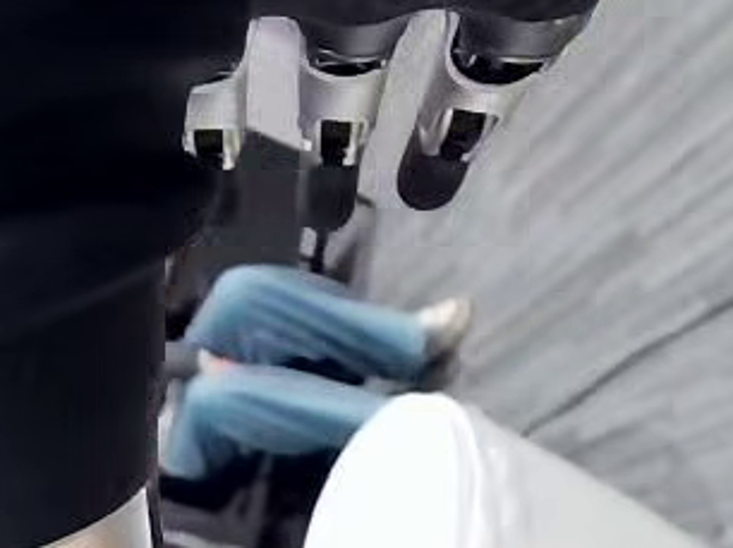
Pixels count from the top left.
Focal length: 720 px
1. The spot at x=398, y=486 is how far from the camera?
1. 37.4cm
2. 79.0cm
2
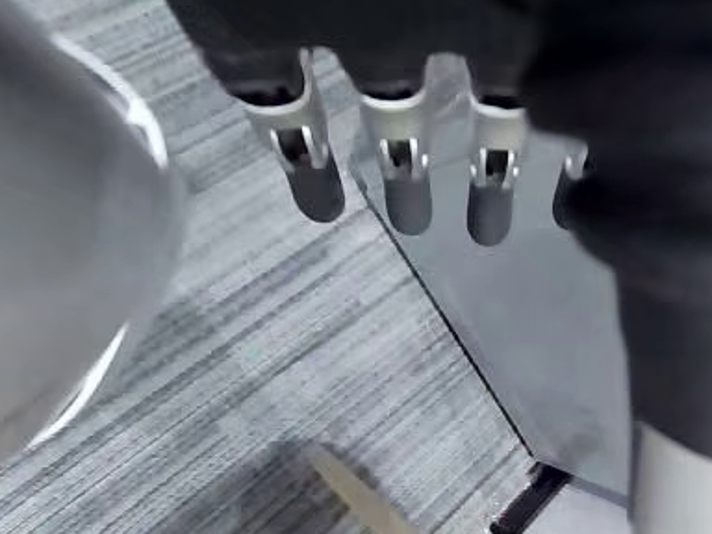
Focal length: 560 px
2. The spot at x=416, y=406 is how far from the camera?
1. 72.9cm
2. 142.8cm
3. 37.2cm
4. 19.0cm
1
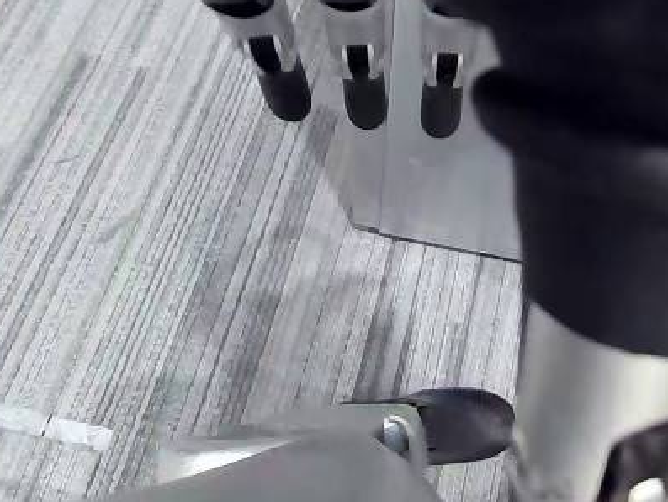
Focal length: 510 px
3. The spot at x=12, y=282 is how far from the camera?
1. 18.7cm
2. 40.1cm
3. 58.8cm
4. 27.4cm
3
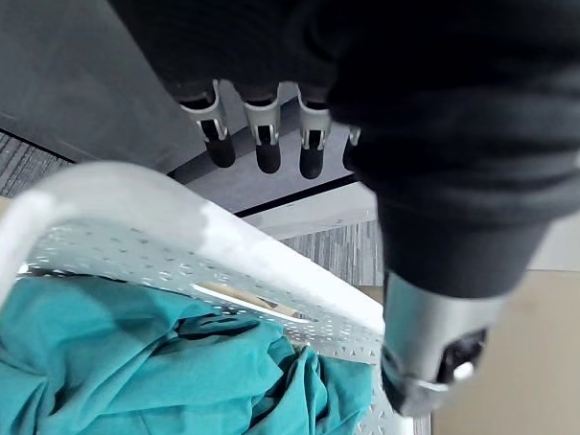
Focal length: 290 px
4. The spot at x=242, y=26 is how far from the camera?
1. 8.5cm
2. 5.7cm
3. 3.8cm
2
